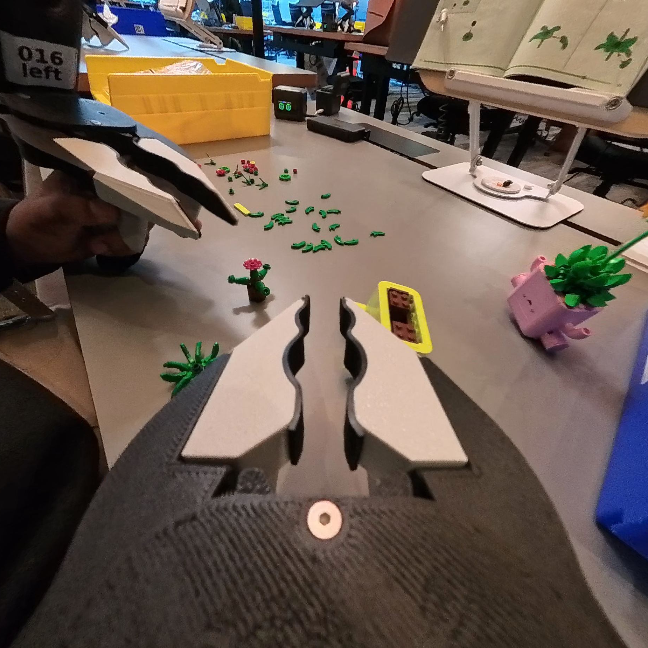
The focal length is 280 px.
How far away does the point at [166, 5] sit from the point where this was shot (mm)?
That's 1095 mm.

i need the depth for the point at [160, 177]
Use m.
The point at [160, 177] sits about 0.215 m away.

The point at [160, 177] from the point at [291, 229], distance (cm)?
Roughly 15.9 cm in a straight line.

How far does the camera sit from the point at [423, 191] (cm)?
Its depth is about 46.0 cm.

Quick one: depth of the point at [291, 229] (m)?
The point at [291, 229] sits about 0.350 m away.

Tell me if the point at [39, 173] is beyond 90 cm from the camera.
no

